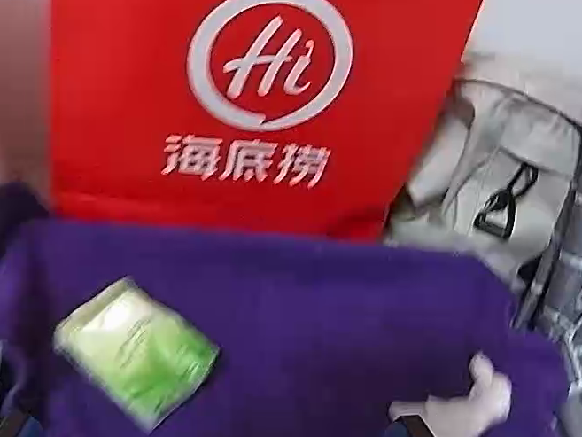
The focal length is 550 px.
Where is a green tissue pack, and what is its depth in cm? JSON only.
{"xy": [146, 358], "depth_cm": 28.6}
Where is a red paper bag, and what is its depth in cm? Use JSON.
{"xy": [265, 5], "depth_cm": 23.8}
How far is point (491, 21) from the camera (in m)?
0.38
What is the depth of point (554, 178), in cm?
34.4
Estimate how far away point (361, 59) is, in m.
0.27
